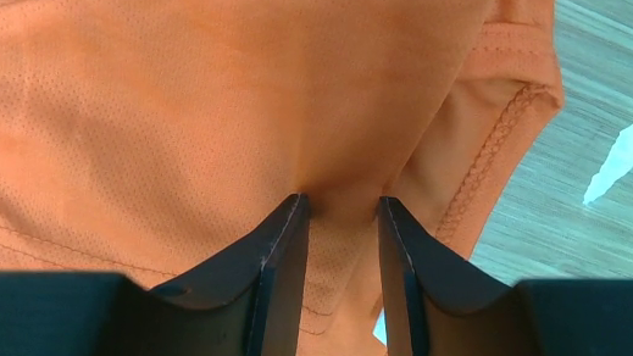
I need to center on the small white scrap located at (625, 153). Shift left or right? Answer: Right
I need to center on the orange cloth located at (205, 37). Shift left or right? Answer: Left
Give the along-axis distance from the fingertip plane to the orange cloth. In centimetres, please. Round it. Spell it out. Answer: Two centimetres
